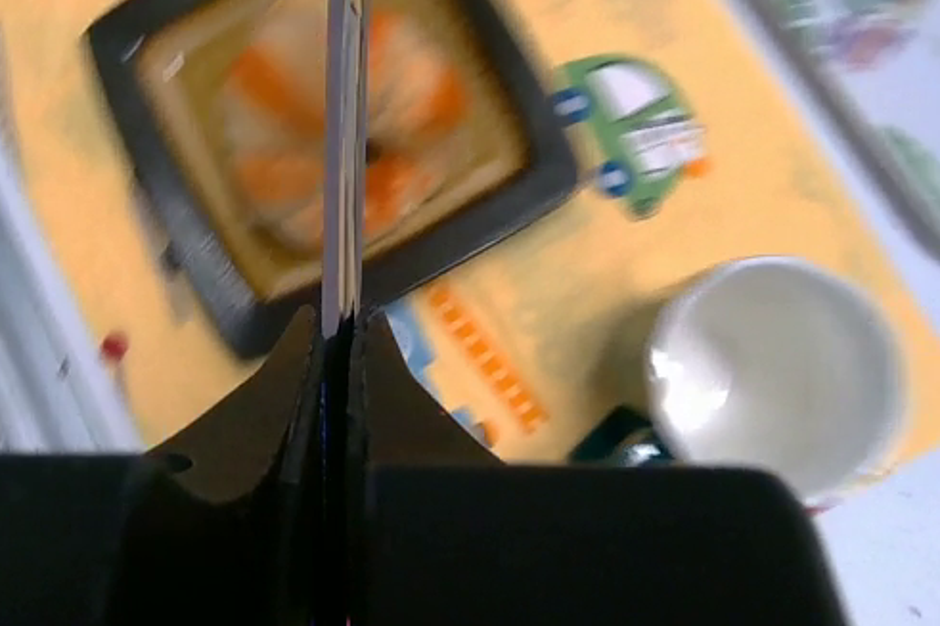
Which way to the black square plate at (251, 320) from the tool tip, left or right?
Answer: left
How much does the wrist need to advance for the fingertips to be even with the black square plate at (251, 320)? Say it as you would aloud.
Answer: eleven centimetres
